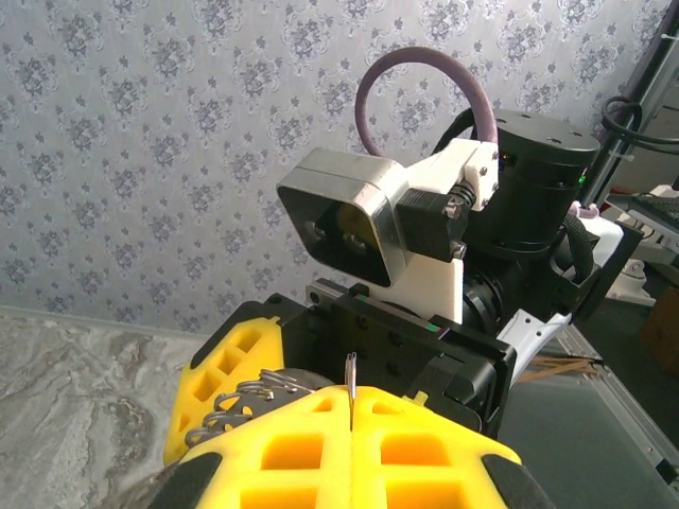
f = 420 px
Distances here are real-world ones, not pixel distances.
Prompt: Distance between the spot at pixel (615, 252) and the spot at pixel (294, 363) please
Response: ~397 mm

Prompt: Farther one, the spot at pixel (38, 154) or the spot at pixel (528, 156)?
Response: the spot at pixel (38, 154)

Prompt: Depth of the spot at pixel (500, 186) from the viewer?
Response: ~192 mm

Prompt: Tell me which of the spot at pixel (294, 363) and the spot at pixel (131, 247) is more distant from the lens.
Response: the spot at pixel (131, 247)

